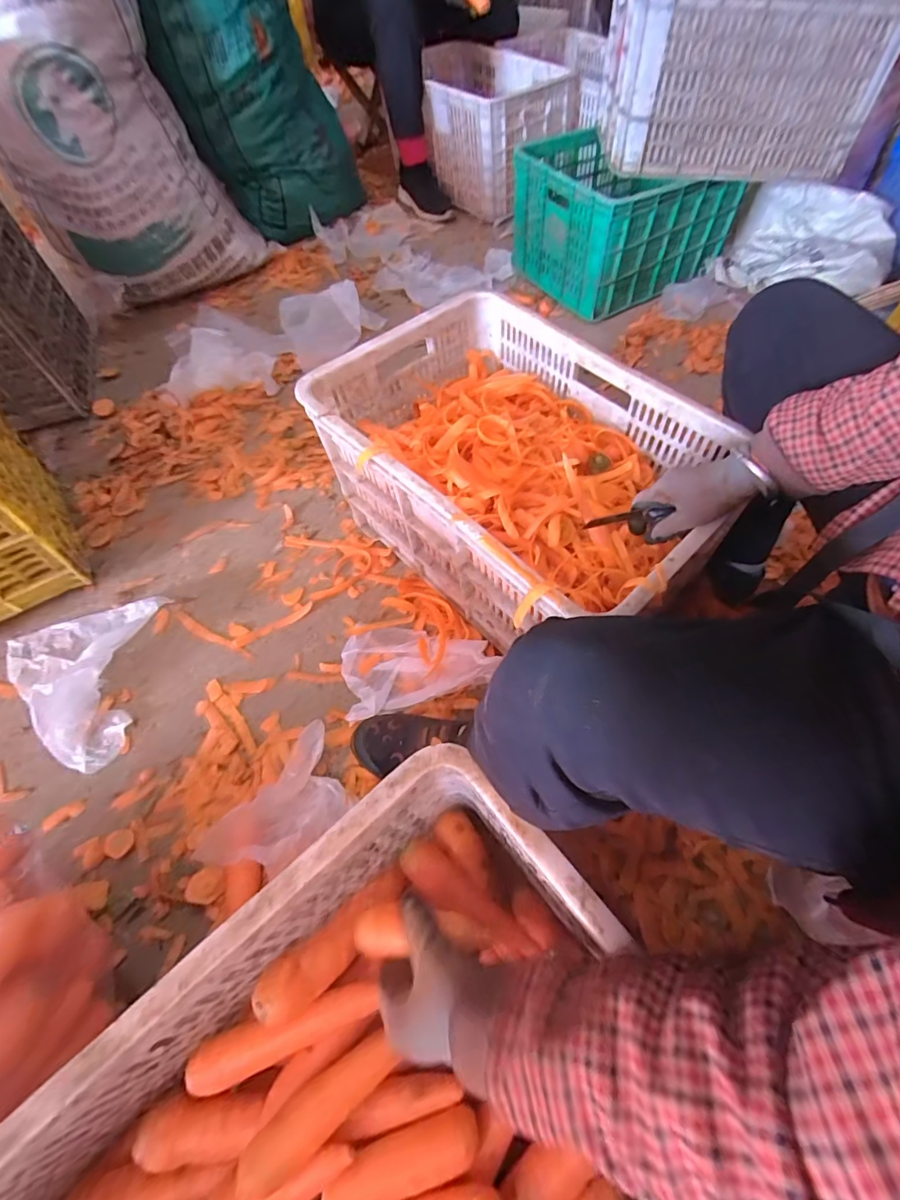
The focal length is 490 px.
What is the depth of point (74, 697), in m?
0.644
